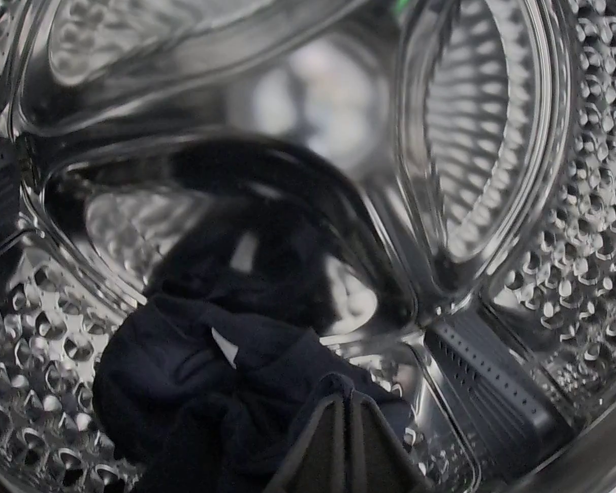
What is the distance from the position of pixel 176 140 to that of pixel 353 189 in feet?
0.410

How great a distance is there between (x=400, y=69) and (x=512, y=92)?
0.468 ft

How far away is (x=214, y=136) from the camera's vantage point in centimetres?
16.1

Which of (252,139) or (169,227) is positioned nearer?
(252,139)

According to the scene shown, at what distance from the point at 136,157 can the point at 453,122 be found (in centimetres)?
23.8

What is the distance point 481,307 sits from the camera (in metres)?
0.251

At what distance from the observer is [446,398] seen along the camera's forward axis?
20.9 cm

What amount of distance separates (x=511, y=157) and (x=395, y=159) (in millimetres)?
151

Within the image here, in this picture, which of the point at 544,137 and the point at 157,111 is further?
the point at 544,137

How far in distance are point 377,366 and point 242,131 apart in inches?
10.36

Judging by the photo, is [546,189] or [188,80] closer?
[188,80]

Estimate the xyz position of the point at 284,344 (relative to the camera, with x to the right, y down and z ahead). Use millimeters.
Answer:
(-19, 77, 199)

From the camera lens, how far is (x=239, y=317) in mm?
218

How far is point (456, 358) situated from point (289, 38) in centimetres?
27.8

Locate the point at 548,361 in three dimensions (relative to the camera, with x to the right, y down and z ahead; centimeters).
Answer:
(21.4, 10.3, 16.3)

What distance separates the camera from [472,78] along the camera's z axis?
168 millimetres

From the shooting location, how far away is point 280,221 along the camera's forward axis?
212 millimetres

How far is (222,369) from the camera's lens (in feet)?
0.612

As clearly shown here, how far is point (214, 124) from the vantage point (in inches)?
6.16

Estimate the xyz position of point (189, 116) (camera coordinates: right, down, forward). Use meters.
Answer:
(-0.077, -0.083, 0.153)

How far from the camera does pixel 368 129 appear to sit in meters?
0.162
